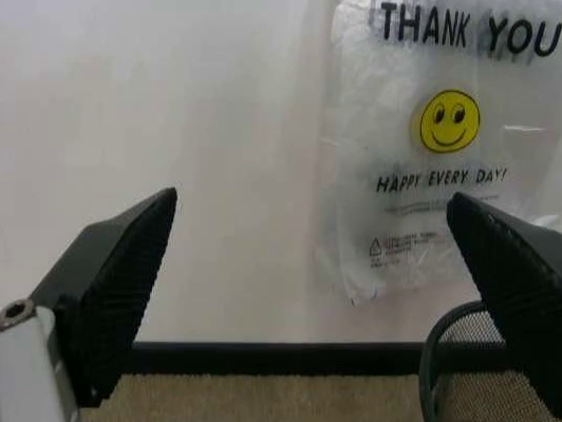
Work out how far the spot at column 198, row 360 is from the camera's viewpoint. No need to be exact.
59 cm

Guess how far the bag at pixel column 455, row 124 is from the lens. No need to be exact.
43 cm

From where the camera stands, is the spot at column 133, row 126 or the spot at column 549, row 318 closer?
The spot at column 549, row 318

